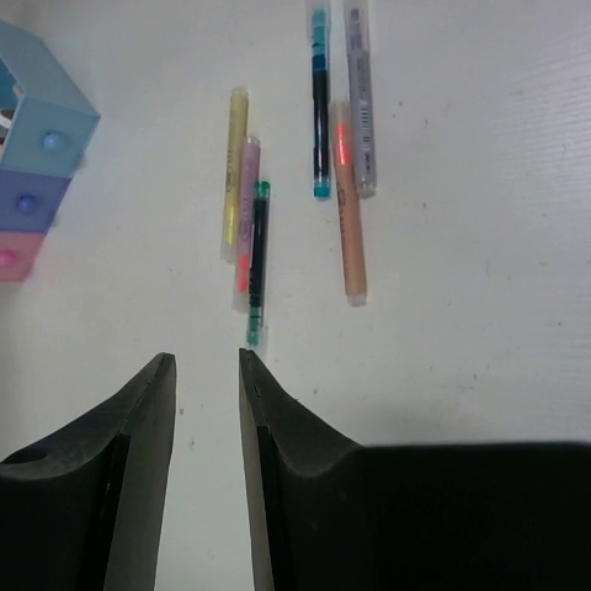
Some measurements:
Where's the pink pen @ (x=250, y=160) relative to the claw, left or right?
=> Right
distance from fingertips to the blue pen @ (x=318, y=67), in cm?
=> 22 centimetres
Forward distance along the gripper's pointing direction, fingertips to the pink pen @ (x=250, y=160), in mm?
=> 203 millimetres
